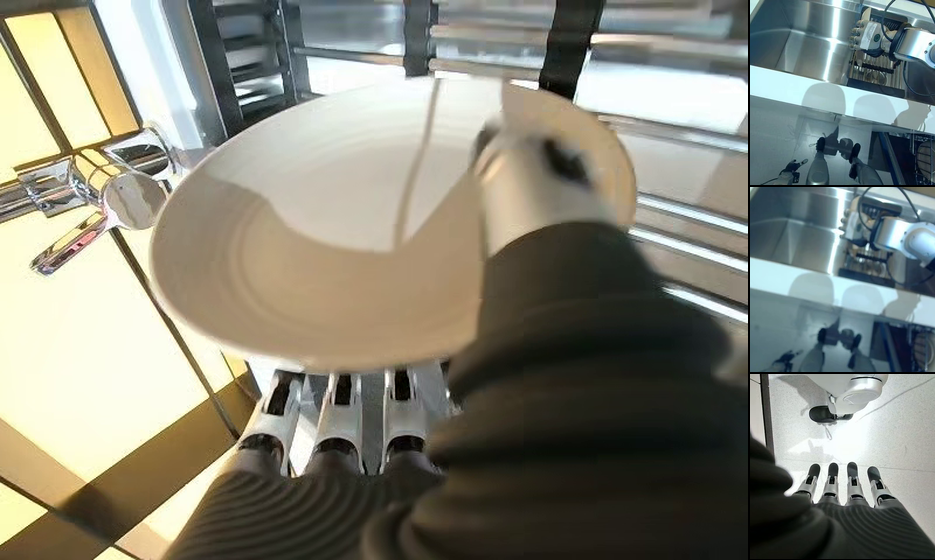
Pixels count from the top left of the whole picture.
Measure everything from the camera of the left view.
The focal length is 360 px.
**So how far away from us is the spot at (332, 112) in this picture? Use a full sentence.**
The spot at (332, 112) has a depth from the camera of 18.6 cm.

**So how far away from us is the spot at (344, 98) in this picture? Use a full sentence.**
The spot at (344, 98) has a depth from the camera of 18.6 cm.

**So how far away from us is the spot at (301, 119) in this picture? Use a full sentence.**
The spot at (301, 119) has a depth from the camera of 18.3 cm.

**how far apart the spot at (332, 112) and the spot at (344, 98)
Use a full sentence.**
In the real scene, the spot at (332, 112) and the spot at (344, 98) are separated by 0.9 cm, point to point.

